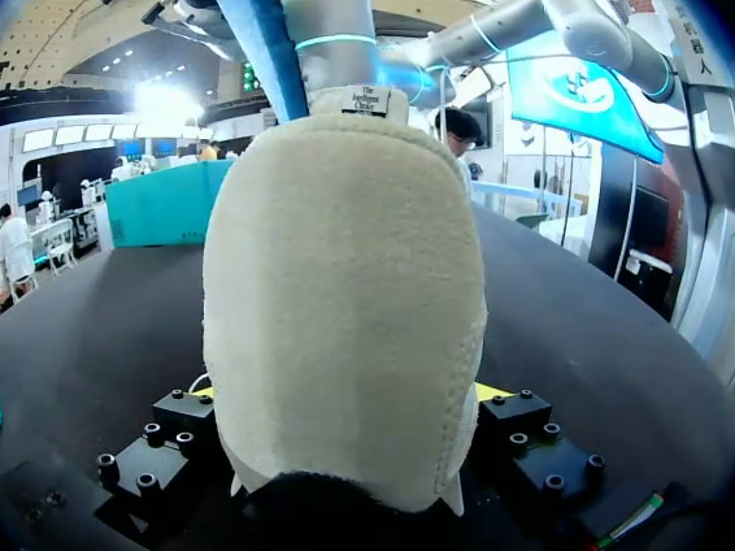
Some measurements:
Question: In terms of distance from the camera, does the spot at (504, 168) exceed the spot at (156, 212)?
Answer: Yes.

Question: In terms of distance from the camera, does the spot at (201, 99) exceed the spot at (159, 380)?
Answer: Yes.

Question: In terms of distance from the camera, does the spot at (195, 400) exceed the spot at (269, 157)?
Answer: Yes.

Question: Say how far the spot at (195, 400) is from the spot at (325, 434). No need to be exact. Tell me briefly.
Answer: The distance is about 2 inches.

